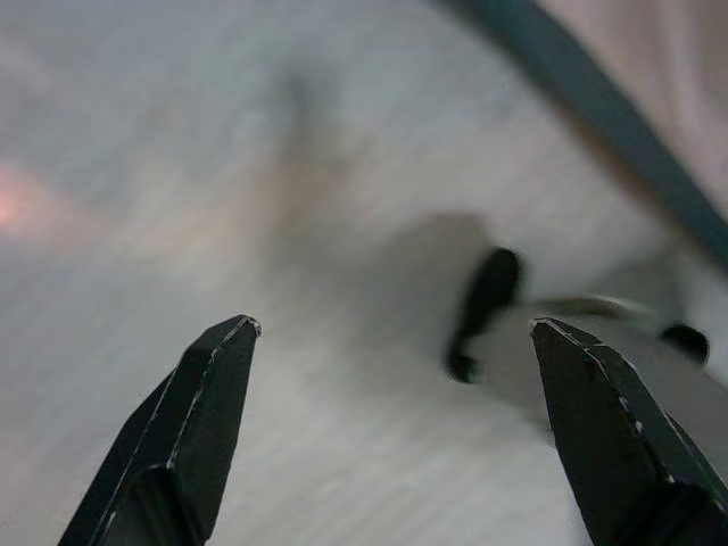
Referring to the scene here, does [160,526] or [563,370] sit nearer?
[160,526]

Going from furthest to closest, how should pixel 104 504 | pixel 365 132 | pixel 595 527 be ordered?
pixel 365 132 → pixel 595 527 → pixel 104 504

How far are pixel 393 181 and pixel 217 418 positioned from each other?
1.774 feet

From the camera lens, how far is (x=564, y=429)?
0.320 ft

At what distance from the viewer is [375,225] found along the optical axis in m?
0.622

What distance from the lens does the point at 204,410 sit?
7.6 cm

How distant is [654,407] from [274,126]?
0.606m

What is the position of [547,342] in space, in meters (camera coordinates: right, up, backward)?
(0.043, -0.018, -0.108)

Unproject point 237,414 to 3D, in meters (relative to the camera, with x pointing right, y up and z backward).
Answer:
(-0.027, -0.030, -0.095)

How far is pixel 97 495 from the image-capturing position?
0.064 m

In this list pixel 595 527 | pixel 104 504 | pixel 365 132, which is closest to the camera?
pixel 104 504

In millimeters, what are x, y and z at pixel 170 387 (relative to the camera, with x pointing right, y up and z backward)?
(-33, -20, -78)

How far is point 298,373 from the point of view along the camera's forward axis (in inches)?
25.65

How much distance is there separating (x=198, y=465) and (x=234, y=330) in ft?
0.094

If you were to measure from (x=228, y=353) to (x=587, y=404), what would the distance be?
0.226ft

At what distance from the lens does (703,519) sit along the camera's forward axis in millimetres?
66

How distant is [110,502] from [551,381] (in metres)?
0.089

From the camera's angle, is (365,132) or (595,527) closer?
(595,527)

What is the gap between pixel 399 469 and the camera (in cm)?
65.9

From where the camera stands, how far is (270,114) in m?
0.618

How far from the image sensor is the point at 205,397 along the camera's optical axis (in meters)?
0.077

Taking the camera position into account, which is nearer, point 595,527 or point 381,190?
point 595,527

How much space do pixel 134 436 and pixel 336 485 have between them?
2.143 ft
